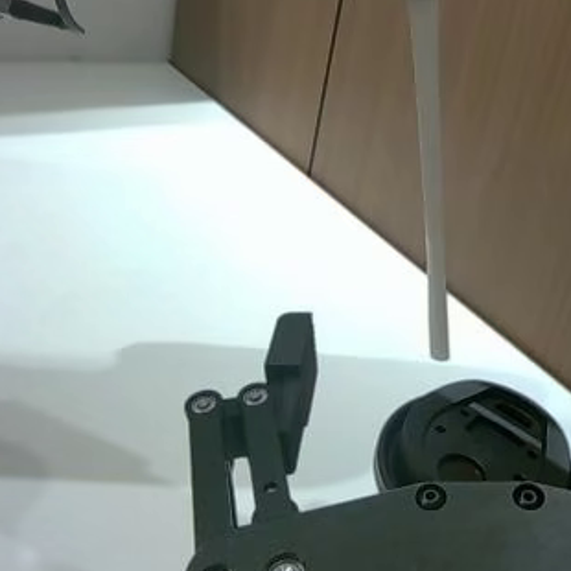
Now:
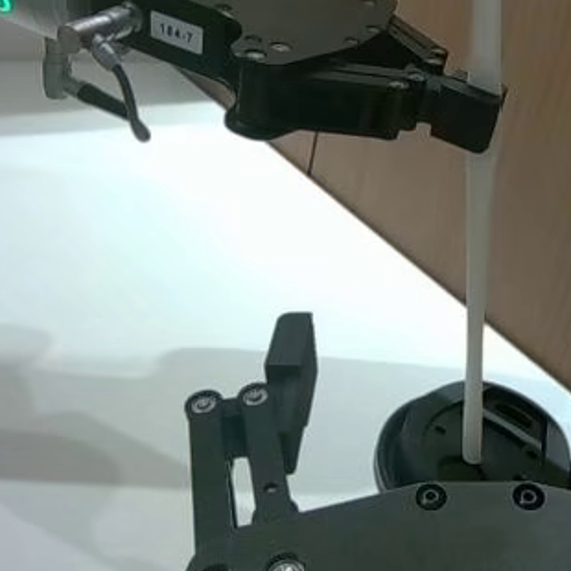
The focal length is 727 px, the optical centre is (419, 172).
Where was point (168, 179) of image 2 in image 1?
[169, 179]
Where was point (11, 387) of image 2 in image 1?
[11, 386]
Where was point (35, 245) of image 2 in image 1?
[36, 244]
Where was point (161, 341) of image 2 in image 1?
[160, 340]
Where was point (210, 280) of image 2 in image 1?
[210, 280]
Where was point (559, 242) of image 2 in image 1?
[559, 241]
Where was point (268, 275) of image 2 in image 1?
[267, 274]
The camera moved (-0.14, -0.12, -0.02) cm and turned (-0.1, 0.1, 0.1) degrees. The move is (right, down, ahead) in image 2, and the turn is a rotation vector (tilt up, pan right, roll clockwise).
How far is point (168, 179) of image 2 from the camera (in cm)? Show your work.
In image 1: (169, 179)
Lens distortion: small
With the camera's turn undone = (169, 179) rotated by (0.1, -0.1, -0.1) degrees = (168, 178)
Disparity in y = 178 - 179 = -1 px, too small to triangulate
Estimated depth ≈ 67.0 cm
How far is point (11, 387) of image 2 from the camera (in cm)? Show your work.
In image 1: (11, 386)
Lens distortion: small
With the camera's turn undone = (11, 386) rotated by (0.1, -0.1, -0.1) degrees = (10, 386)
Disparity in x = 10 - 11 = -1 px, too small to triangulate
Estimated depth ≈ 41.9 cm
